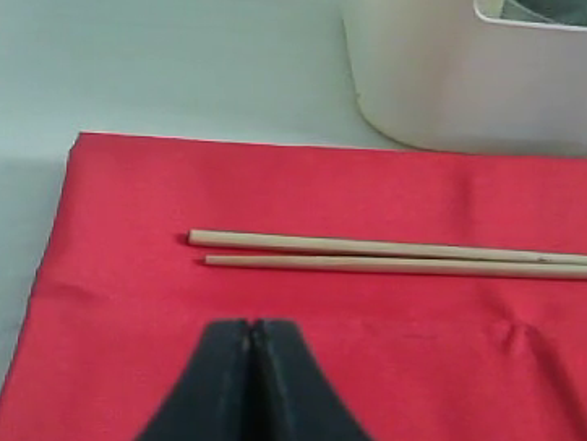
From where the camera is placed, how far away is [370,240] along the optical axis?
15.35 inches

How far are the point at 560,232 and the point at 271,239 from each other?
0.146m

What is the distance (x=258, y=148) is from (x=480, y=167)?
0.119m

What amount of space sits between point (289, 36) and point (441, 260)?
257 mm

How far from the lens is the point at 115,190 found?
0.385 meters

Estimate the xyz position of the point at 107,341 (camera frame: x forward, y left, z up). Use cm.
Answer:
(32.2, 7.5, -4.9)

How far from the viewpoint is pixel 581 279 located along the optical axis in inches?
15.42

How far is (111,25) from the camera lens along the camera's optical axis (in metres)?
0.563

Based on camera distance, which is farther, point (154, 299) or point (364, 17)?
point (364, 17)

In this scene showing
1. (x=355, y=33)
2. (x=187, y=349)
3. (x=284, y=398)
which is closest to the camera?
(x=284, y=398)

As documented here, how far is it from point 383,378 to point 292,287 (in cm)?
6.0

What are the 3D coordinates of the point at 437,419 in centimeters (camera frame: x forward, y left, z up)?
(32.3, -5.6, -7.7)

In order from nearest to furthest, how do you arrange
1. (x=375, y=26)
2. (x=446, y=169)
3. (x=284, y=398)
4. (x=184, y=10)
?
1. (x=284, y=398)
2. (x=446, y=169)
3. (x=375, y=26)
4. (x=184, y=10)

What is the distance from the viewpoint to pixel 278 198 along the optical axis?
15.70 inches

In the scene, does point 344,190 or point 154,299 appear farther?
point 344,190

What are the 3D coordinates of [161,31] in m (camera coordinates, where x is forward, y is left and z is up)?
(0.563, 0.095, 0.136)

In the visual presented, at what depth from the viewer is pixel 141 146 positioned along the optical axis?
40.9 centimetres

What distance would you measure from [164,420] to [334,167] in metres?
0.335

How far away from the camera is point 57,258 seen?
1.141 feet

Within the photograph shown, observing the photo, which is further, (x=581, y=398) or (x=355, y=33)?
(x=355, y=33)

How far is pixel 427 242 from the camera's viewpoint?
0.395 meters

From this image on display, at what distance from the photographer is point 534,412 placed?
13.04 inches
